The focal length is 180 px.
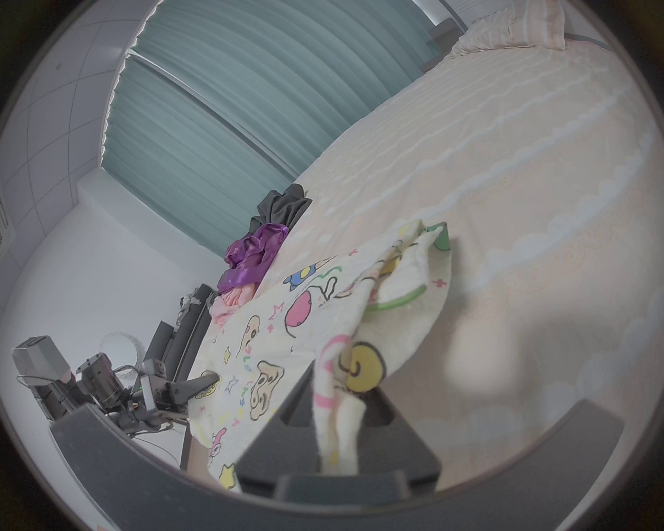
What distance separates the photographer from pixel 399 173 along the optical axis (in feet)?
0.710

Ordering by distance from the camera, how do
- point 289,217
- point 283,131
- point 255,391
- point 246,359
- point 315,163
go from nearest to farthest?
point 255,391
point 246,359
point 289,217
point 315,163
point 283,131

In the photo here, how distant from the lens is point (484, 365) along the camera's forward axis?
62 millimetres

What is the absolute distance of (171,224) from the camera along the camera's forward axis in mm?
1821

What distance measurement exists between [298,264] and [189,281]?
7.853 ft

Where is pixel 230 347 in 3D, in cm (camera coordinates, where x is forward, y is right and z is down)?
(18.9, -12.4, 9.9)

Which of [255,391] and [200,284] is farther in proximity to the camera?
[200,284]

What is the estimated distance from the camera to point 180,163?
132.0cm

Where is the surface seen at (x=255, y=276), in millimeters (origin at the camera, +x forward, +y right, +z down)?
(343, -153, 21)

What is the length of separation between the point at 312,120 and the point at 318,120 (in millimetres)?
49

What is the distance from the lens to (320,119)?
3.775ft

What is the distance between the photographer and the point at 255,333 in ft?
0.543

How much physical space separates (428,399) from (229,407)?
0.181 meters

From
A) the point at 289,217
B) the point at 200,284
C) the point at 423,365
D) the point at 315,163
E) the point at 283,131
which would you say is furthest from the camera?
the point at 200,284

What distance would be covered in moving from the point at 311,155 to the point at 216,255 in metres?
1.806

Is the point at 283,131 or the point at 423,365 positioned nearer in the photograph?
the point at 423,365

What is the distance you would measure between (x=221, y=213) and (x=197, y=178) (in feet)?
1.500

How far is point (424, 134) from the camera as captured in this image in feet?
0.745

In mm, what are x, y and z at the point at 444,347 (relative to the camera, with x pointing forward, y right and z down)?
(82, 61, 44)

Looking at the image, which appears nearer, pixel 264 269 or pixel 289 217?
pixel 264 269

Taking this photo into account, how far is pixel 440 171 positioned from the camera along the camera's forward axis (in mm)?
159

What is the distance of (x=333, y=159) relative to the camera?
0.623m

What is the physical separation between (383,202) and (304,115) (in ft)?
4.757
